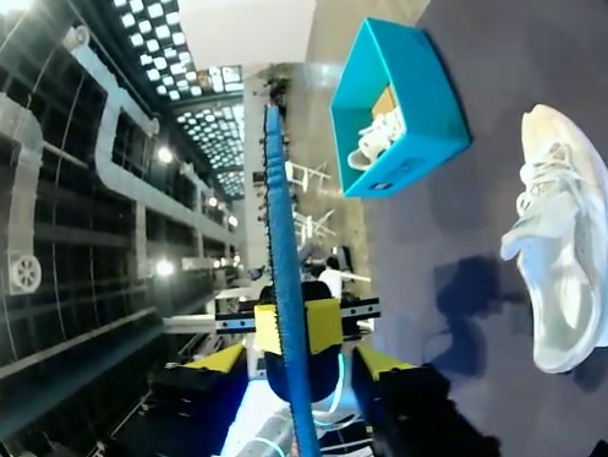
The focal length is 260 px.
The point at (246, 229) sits 735.7cm from the camera.
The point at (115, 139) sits 507.5cm from the camera.
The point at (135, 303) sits 548.7cm from the camera.
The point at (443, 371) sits 44.3cm from the camera.
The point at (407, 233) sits 62.2cm from the camera.
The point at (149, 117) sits 629.9cm from the camera.
